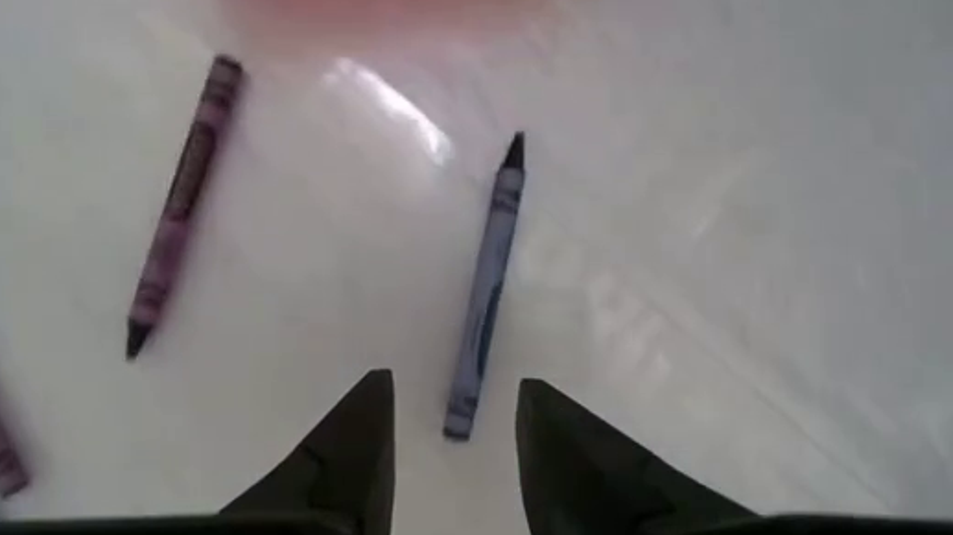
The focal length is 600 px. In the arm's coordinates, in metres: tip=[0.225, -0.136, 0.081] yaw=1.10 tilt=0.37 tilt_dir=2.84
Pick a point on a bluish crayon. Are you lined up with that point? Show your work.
Bluish crayon: pixel (483, 285)
Spot straight below the gripper: (451, 368)
Gap right in the image ≈ 0.009 m
Gap up in the image ≈ 0.024 m
Image right, in the arm's axes = (cos(yaw), sin(yaw)) = (cos(1.10), sin(1.10)) = (0.454, 0.891)
Image up, in the arm's axes = (-sin(yaw), cos(yaw)) = (-0.891, 0.454)
Move = gap right × image right + gap up × image up = 0.009 × (0.454, 0.891) + 0.024 × (-0.891, 0.454) = (-0.017, 0.019) m
Target = tip + move = (0.225, -0.136) + (-0.017, 0.019) = (0.208, -0.117) m
Length of the move = √((-0.017)² + 0.019²) = 0.025 m
Lined up (within 0.02 m)? 0.025 ≥ 0.02, so no
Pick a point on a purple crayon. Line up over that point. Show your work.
Purple crayon: pixel (183, 200)
Spot straight below the gripper: (451, 368)
Gap right in the image ≈ -0.077 m
Gap up in the image ≈ 0.047 m
Image right, in the arm's axes = (cos(yaw), sin(yaw)) = (cos(1.10), sin(1.10)) = (0.454, 0.891)
Image up, in the arm's axes = (-sin(yaw), cos(yaw)) = (-0.891, 0.454)
Move = gap right × image right + gap up × image up = -0.077 × (0.454, 0.891) + 0.047 × (-0.891, 0.454) = (-0.077, -0.047) m
Target = tip + move = (0.225, -0.136) + (-0.077, -0.047) = (0.148, -0.183) m
Length of the move = √((-0.077)² + (-0.047)²) = 0.090 m
Lined up already (within 0.02 m)? 0.090 ≥ 0.02, so no
